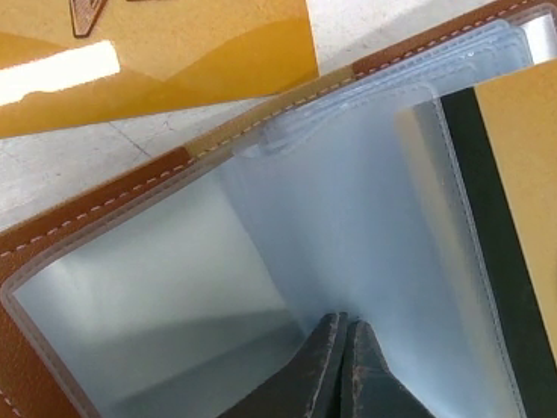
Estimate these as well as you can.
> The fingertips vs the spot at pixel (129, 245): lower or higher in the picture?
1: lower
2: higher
1
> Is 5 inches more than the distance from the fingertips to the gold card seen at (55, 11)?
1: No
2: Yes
2
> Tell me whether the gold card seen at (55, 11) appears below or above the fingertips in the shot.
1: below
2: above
2
